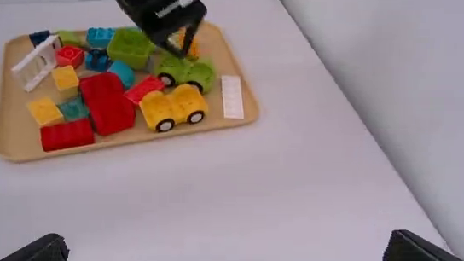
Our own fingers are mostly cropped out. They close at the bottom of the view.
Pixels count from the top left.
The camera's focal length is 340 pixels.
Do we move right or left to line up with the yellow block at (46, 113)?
left
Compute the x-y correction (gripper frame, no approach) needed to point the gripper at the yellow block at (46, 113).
9.9 in to the left and 4.3 in down
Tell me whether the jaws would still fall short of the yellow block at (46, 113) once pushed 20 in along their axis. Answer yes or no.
no
